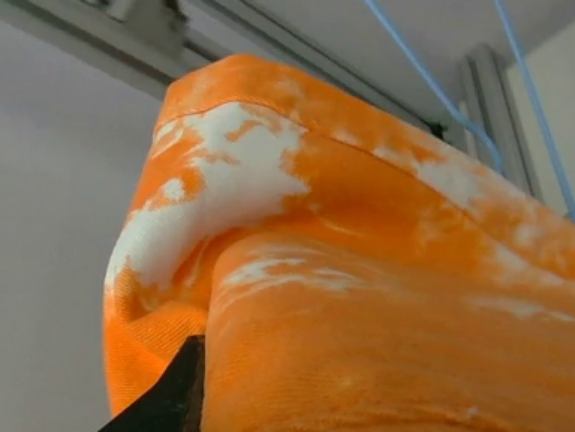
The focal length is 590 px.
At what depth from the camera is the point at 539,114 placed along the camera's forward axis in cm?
68.6

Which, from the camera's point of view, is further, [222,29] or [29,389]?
[222,29]

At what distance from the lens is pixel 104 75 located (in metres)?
0.488

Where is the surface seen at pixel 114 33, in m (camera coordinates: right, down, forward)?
(-0.106, -0.111, 0.359)

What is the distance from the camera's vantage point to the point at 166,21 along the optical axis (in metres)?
0.369

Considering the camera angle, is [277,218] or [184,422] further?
[277,218]

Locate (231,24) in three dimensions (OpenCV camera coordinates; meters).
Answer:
(-0.066, -0.218, 0.690)

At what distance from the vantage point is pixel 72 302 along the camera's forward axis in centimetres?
38.5

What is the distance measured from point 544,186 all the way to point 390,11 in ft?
0.884

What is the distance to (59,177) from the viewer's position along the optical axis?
1.378 ft

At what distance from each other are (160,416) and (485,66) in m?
0.747

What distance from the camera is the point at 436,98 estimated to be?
83.4 cm

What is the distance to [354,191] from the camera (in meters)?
0.159

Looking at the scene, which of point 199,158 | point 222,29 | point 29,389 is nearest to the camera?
point 199,158

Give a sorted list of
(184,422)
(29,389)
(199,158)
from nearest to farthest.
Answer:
(184,422) < (199,158) < (29,389)

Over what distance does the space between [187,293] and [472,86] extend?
684 mm

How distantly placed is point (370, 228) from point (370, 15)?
0.624 meters

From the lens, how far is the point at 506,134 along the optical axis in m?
0.694

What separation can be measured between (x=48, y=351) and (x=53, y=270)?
0.057 meters

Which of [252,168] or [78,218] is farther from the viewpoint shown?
[78,218]

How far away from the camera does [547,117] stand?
69.2 centimetres

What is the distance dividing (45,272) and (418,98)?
598mm

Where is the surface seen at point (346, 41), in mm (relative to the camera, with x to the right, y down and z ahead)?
(71, -215, 760)
